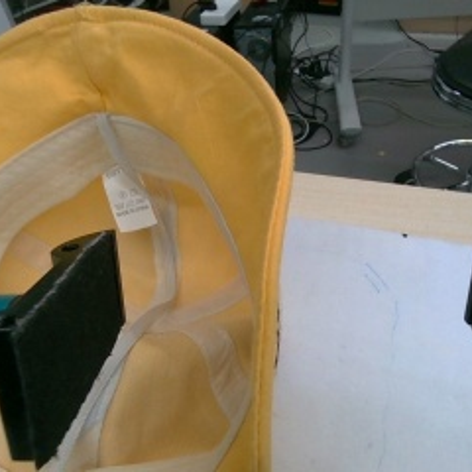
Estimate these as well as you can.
Input: What is the real-world size of the white label at its longest? Roughly is fine.
Output: About 32 millimetres
Input: I'm wondering whether the white label is less wide than 31 millimetres. (yes/no)
Output: Yes
